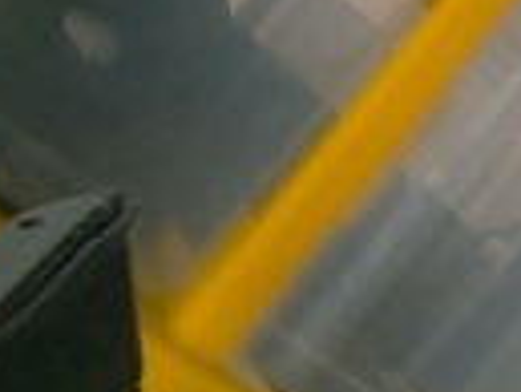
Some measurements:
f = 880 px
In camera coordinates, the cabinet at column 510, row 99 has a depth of 0.19 m.
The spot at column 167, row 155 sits 0.18 m from the camera.
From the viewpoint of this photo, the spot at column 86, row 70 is 0.18 m away.
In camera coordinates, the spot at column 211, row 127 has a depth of 0.18 m.
